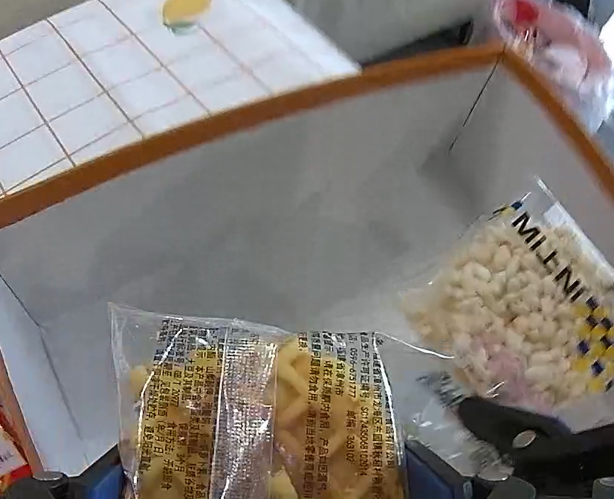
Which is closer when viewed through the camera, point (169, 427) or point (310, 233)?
point (169, 427)

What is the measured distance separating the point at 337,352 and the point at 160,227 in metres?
0.15

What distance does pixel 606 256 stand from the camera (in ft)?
0.90

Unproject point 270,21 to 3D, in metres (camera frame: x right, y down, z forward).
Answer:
(-0.028, -0.191, 0.435)

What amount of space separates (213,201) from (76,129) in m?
0.15

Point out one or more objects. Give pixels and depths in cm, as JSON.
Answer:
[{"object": "orange-rimmed white box", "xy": [213, 121], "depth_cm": 22.2}, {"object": "rice packet", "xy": [534, 321], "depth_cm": 18.5}]

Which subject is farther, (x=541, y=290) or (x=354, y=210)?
(x=354, y=210)

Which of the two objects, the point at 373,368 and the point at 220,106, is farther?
the point at 220,106

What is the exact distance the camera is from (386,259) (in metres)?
0.33

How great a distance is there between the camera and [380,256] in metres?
0.33

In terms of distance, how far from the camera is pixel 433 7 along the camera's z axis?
78.1cm

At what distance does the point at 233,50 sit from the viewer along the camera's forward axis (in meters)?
0.41

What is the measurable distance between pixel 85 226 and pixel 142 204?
1.07 inches

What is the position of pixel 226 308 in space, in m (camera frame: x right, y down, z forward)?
(-0.044, 0.032, 0.298)

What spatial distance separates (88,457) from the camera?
0.812ft

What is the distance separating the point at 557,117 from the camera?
0.28m

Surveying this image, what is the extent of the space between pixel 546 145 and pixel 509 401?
6.87 inches

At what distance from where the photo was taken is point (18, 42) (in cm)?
38.8
